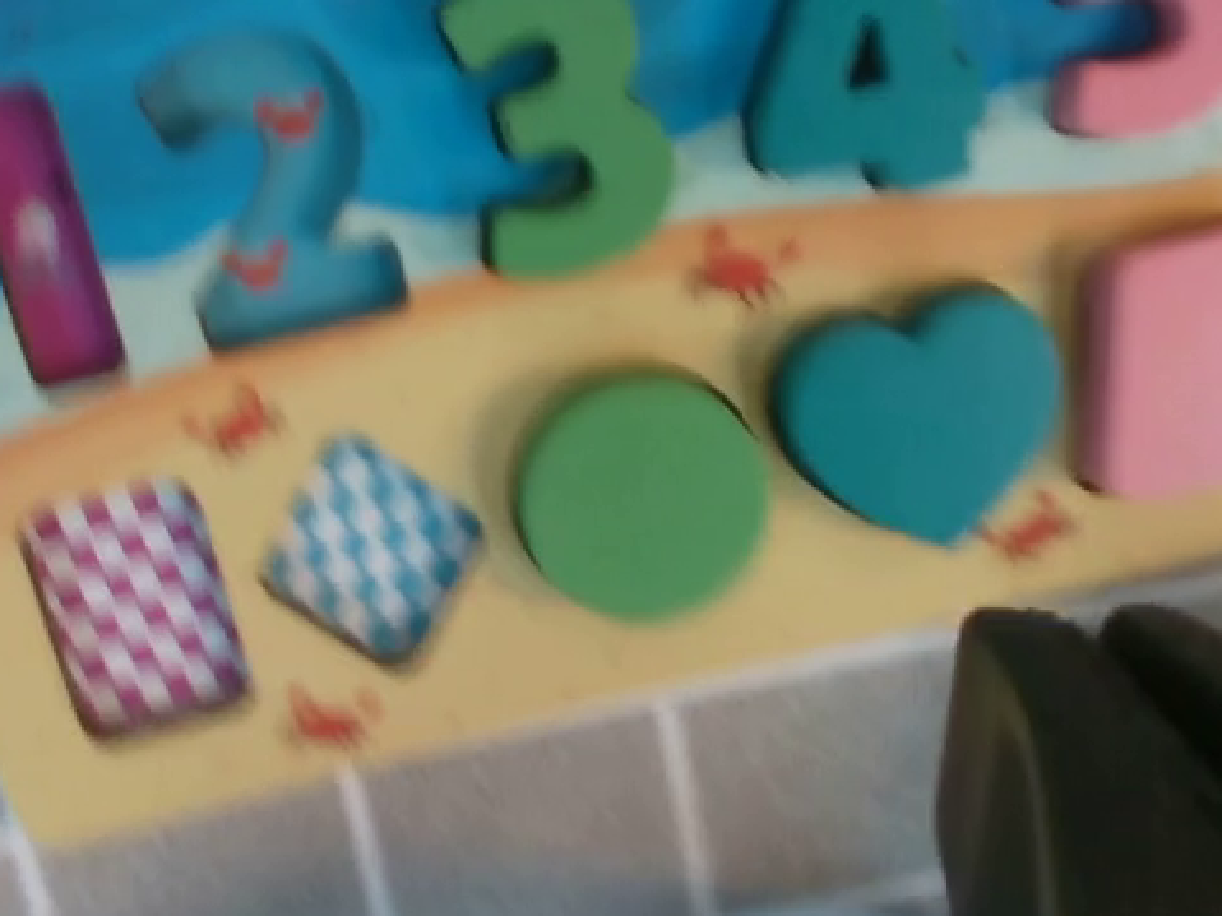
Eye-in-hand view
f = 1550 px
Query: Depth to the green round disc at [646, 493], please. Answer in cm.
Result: approx. 20.5 centimetres
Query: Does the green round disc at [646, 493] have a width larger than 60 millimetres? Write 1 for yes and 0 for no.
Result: 0
